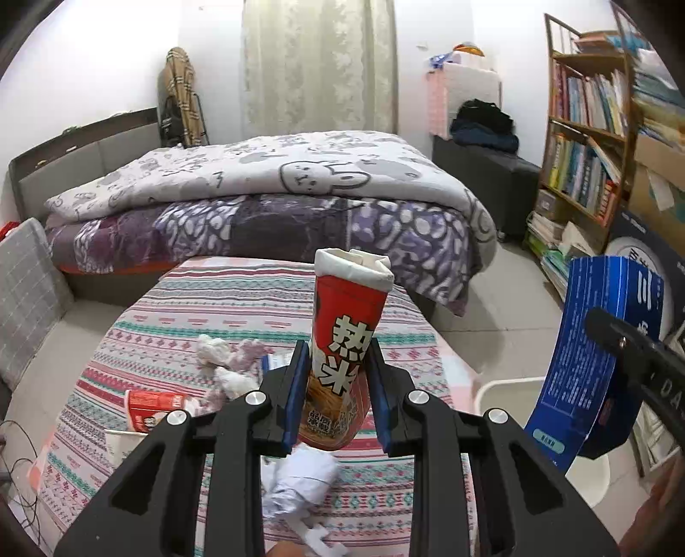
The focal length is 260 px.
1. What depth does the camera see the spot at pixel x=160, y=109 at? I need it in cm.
162.2 cm
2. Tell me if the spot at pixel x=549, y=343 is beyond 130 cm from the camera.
No
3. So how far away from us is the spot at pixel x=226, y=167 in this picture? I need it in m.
0.639 m
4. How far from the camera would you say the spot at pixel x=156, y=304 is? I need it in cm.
42.5 cm
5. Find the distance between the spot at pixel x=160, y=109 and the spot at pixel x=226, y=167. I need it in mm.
2098 mm
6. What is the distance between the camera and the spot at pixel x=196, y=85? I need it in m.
1.858 m
